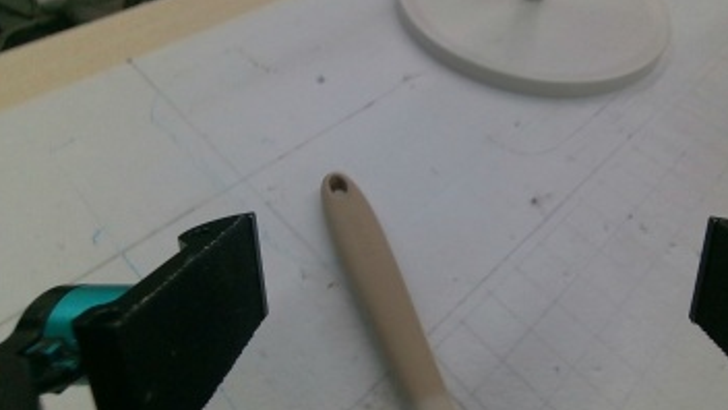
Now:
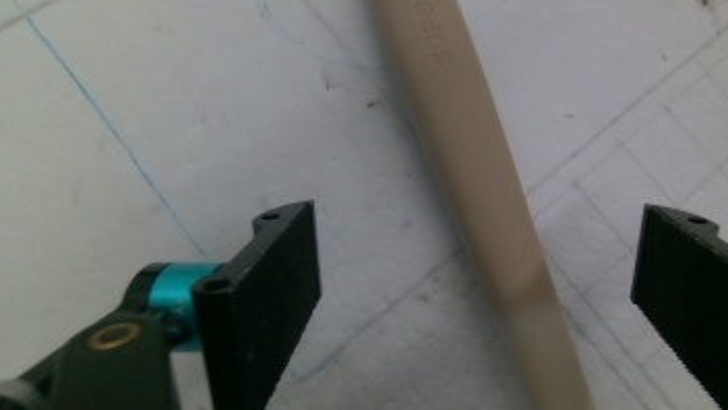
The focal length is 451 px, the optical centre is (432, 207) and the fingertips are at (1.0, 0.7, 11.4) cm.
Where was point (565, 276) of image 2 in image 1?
[459, 382]
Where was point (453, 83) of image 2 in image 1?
[379, 268]
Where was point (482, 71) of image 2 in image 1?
[396, 259]
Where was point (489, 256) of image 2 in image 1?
[405, 371]
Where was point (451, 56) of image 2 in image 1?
[377, 252]
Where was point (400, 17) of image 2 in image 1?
[346, 233]
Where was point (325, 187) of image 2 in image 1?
[302, 340]
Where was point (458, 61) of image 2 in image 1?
[381, 254]
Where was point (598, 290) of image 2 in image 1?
[483, 390]
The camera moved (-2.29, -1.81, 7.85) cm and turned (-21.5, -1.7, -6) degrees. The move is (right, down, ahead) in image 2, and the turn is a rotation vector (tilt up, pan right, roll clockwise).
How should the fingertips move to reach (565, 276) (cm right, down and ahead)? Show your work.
In image 1: (459, 382)
Lens distortion: small
Without the rotation = (459, 382) rotated by (21.5, 1.7, 6) degrees = (462, 207)
Parallax in x = 462 - 565 = -103 px
Pixels from centre = 462 - 432 = 30 px
Depth = (focal length * move right - pixels from centre * move ahead) / parallax = (451 * (-2.29) - 30 * 7.85) / (-103) = (-1032.79 - 235.5) / (-103) = -1268.29 / (-103) = 12.3 cm
Right of the camera = (x - centre x) * depth / focal length = (565 - 432) * 12.3 / 451 = 3.6 cm
Down from the camera = (y - centre y) * depth / focal length = (276 - 207) * 12.3 / 451 = 1.9 cm
From the fingertips = (right, down, depth) - fingertips = (3.6, 1.9, 12.3) - (1.0, 0.7, 11.4) = (2.6, 1.2, 0.9) cm
Between the fingers? maybe
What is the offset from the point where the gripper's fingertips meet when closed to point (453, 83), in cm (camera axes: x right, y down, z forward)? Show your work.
In image 1: (379, 268)
Lens distortion: small
Without the rotation = (379, 268) rotated by (21.5, 1.7, 6) degrees = (394, 91)
Parallax in x = 394 - 453 = -59 px
Pixels from centre = 394 - 432 = -38 px
Depth = (focal length * move right - pixels from centre * move ahead) / parallax = (451 * (-2.29) - (-38) * 7.85) / (-59) = (-1032.79 - (-298.3)) / (-59) = -734.49 / (-59) = 12.4 cm
Right of the camera = (x - centre x) * depth / focal length = (453 - 432) * 12.4 / 451 = 0.6 cm
Down from the camera = (y - centre y) * depth / focal length = (83 - 207) * 12.4 / 451 = -3.4 cm
From the fingertips = (right, down, depth) - fingertips = (0.6, -3.4, 12.4) - (1.0, 0.7, 11.4) = (-0.4, -4.1, 1.0) cm
Between the fingers? no
